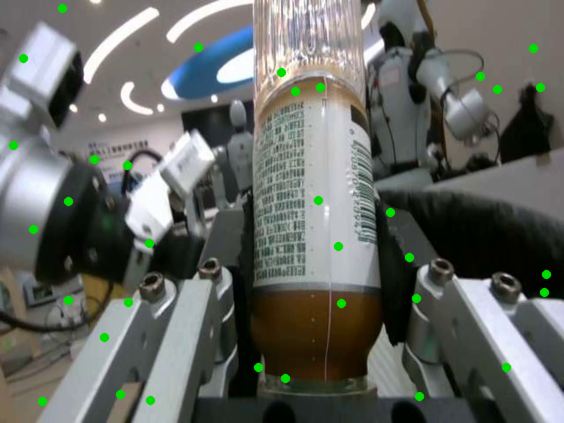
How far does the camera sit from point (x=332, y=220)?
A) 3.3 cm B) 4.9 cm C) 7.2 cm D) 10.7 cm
D

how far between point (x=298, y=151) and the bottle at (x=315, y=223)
2.3 cm

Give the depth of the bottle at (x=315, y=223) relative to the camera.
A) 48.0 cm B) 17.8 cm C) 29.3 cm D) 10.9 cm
D

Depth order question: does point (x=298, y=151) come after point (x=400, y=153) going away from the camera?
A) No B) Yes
A

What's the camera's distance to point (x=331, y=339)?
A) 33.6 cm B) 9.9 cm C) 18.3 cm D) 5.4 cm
B

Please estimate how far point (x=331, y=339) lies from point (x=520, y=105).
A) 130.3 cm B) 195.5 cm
B

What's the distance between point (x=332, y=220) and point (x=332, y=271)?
1.5 cm

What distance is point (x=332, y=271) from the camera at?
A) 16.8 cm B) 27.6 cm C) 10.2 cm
C

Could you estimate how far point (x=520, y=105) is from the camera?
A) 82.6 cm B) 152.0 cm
B

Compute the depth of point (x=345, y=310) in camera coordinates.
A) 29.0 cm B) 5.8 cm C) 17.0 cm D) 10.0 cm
D

